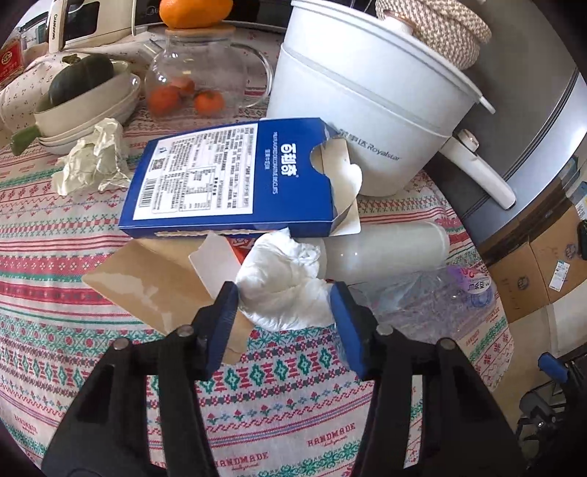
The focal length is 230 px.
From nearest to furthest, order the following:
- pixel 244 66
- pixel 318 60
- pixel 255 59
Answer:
pixel 318 60
pixel 244 66
pixel 255 59

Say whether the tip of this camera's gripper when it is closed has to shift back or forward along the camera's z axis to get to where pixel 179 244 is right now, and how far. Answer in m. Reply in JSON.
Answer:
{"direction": "forward", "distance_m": 0.036}

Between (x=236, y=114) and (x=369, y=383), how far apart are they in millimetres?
337

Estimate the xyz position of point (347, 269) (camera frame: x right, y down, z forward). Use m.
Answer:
(0.045, 0.027, 0.154)

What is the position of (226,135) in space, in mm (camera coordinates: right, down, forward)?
(-44, -74, 159)

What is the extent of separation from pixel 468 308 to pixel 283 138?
29.4 cm

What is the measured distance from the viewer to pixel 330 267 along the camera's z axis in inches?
5.93

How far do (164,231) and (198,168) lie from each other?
0.166ft

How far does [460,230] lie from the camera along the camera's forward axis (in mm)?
286

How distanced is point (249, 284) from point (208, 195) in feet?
0.21

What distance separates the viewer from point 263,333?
0.492ft

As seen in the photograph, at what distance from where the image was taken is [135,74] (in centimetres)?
20.0

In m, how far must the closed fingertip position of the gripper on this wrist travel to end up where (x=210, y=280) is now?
0.05

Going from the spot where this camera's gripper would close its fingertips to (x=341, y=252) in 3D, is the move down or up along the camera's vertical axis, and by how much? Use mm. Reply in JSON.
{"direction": "up", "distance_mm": 21}

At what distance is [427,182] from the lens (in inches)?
13.00

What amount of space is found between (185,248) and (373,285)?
0.15 meters

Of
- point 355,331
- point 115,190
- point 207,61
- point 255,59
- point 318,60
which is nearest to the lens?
point 355,331

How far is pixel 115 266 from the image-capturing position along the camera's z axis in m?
0.12

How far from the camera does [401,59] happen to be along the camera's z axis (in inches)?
4.23

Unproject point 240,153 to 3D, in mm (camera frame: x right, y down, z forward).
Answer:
(-31, -55, 151)

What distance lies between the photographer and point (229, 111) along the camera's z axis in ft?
0.86

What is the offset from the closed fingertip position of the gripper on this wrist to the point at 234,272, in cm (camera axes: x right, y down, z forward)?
(-3.1, -0.9, 0.6)

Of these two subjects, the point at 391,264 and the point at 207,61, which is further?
the point at 207,61

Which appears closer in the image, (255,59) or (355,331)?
(355,331)

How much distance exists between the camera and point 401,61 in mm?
108

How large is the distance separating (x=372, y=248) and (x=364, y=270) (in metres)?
0.02

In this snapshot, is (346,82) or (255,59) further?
(255,59)
